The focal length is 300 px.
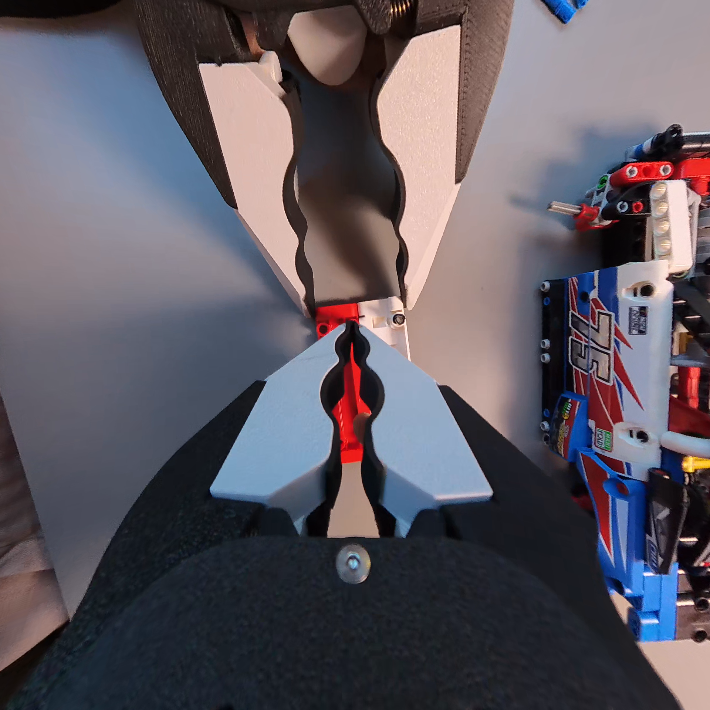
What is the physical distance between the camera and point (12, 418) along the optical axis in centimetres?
16.7

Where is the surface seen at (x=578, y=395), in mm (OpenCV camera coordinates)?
(119, 21, 158)

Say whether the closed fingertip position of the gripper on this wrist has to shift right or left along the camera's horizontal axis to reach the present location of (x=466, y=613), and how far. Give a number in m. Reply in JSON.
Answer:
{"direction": "right", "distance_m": 0.017}

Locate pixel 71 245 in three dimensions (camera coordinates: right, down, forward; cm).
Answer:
(-15.2, -5.9, 16.0)

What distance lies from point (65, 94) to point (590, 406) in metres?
0.312

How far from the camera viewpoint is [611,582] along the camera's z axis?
14.3 cm

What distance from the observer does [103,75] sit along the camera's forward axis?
15.2cm

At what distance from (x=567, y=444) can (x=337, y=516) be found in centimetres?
13.4

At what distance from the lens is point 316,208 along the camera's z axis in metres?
0.162

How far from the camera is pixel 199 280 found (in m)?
0.164

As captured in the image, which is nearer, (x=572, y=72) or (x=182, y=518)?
(x=182, y=518)

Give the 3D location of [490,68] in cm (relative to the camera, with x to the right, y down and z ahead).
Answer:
(3.9, -8.3, 8.6)

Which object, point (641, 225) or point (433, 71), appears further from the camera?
point (641, 225)

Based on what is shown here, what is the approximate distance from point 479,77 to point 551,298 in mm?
116

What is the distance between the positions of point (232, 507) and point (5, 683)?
1.239 ft

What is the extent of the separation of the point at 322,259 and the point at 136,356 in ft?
0.386

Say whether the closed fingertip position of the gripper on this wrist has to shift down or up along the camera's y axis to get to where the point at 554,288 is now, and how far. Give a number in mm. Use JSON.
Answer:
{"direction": "up", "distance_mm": 22}

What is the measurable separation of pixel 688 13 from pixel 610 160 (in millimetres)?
82

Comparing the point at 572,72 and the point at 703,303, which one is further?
the point at 572,72

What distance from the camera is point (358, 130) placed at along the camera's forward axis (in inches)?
6.26

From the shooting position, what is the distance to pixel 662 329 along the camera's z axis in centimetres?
12.5

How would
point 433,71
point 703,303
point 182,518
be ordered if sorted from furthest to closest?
point 703,303 > point 433,71 > point 182,518

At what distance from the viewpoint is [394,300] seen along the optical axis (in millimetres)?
154

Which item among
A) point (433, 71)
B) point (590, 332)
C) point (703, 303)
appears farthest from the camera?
point (590, 332)

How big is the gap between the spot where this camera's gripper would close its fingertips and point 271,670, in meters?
0.127

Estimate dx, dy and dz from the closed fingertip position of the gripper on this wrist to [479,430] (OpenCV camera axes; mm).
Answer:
(33, 34, -73)

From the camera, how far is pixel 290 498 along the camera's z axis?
66 millimetres
